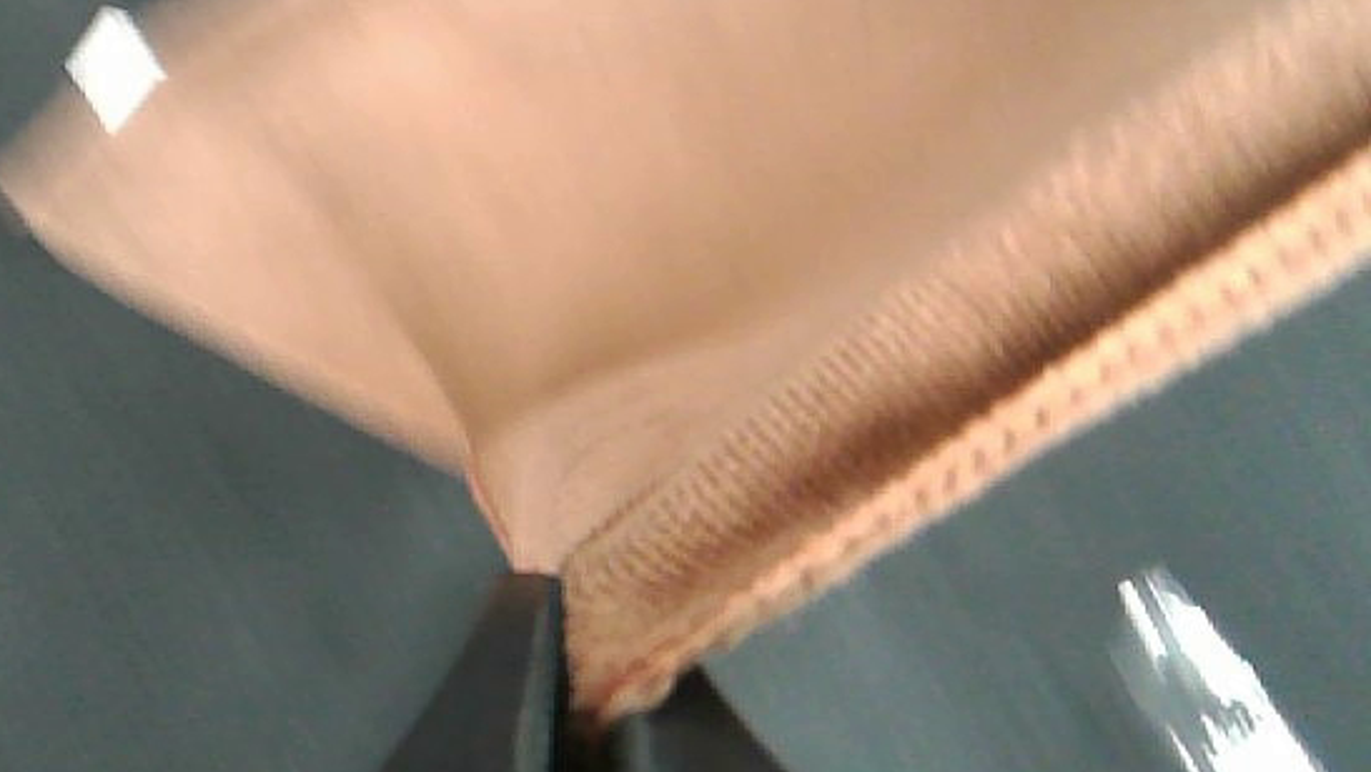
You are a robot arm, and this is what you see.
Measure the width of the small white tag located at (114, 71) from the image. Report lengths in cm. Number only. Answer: 2.8
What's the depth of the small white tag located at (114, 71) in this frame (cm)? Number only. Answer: 44.6
